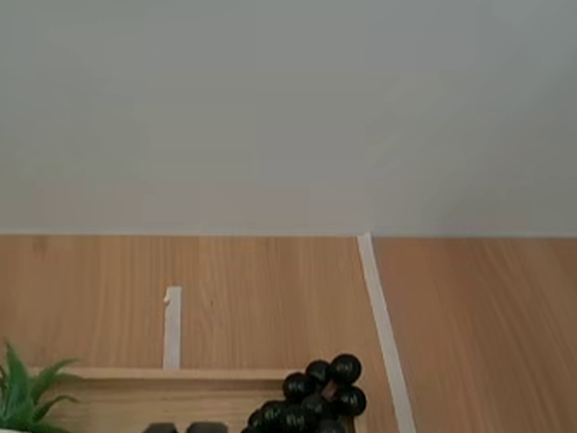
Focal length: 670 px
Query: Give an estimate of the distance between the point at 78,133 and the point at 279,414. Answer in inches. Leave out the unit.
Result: 9.7
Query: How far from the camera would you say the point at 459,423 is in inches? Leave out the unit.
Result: 18.1
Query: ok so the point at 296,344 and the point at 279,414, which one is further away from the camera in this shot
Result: point at 296,344
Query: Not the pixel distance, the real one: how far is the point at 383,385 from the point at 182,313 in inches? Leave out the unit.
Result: 6.3
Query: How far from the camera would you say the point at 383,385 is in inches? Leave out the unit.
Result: 18.7
